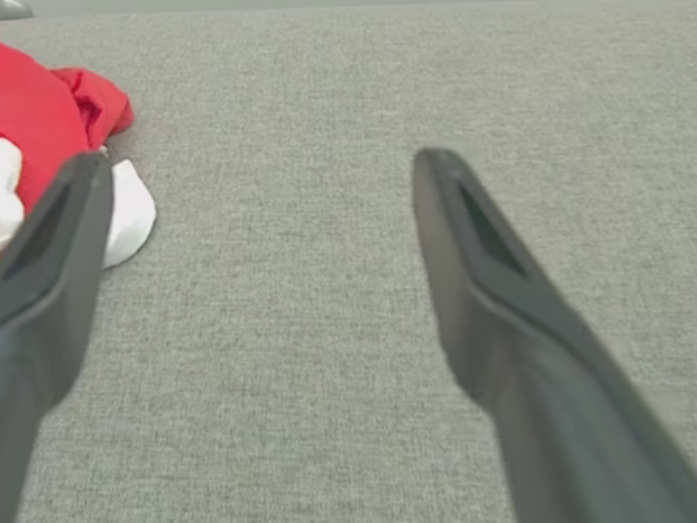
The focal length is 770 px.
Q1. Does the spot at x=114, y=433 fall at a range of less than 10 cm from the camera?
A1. Nope

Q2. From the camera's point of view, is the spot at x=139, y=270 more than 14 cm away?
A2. Yep

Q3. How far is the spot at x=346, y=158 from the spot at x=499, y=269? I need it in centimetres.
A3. Roughly 24.5 cm

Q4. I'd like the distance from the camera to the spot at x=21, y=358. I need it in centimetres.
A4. Roughly 7.6 cm

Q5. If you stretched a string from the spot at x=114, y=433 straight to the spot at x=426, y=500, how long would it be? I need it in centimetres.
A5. Roughly 9.7 cm

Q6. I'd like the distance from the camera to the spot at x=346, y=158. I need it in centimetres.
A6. Roughly 33.0 cm

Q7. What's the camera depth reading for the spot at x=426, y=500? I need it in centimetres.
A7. Roughly 23.7 cm

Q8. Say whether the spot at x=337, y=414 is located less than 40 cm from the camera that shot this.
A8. Yep

